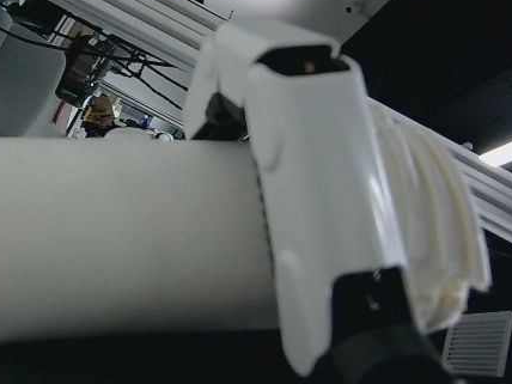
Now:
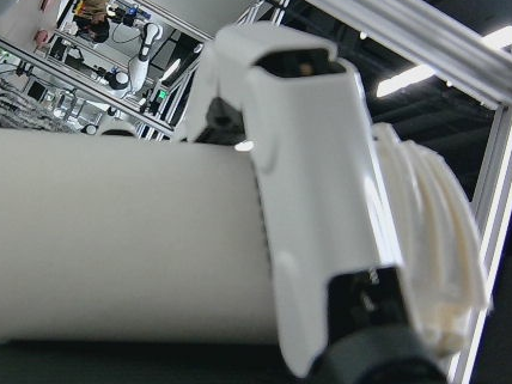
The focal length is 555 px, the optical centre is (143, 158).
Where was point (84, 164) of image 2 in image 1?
moved
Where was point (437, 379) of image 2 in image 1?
on the gripper
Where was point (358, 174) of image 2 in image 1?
moved
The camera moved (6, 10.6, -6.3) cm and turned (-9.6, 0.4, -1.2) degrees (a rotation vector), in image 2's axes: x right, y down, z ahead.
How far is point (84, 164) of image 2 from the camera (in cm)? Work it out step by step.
Same point in image 1: it moved, so can't triangulate
Estimated depth: about 11.8 cm
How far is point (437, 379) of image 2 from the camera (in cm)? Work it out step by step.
Same point in image 1: it moves with the camera, so can't triangulate
Estimated depth: about 8.3 cm
